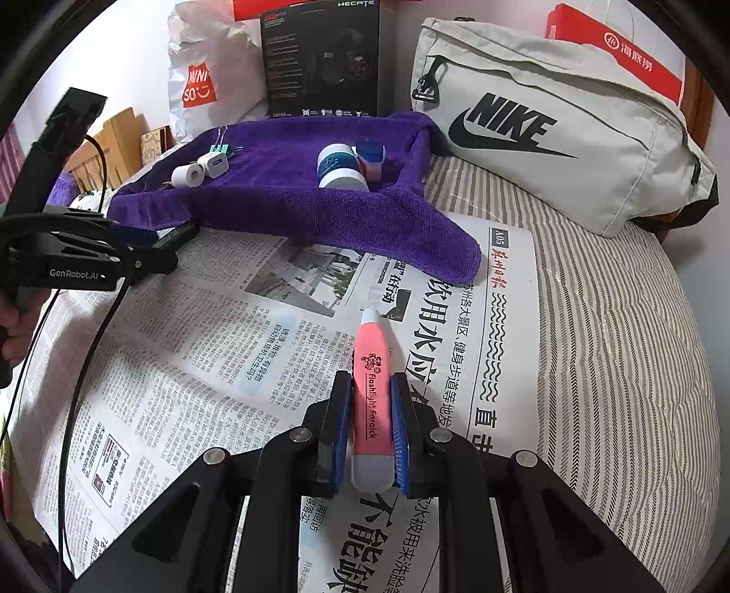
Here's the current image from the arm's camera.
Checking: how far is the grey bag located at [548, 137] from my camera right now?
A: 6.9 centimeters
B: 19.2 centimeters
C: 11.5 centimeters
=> B
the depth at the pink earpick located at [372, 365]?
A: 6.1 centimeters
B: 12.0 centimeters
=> B
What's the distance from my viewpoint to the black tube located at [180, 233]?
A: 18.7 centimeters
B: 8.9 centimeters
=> A
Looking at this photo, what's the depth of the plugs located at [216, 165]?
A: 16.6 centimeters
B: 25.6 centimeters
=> B
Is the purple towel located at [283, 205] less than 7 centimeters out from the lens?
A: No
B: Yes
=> A
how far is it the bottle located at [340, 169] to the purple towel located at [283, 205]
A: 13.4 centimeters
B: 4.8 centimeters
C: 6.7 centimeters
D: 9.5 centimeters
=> B
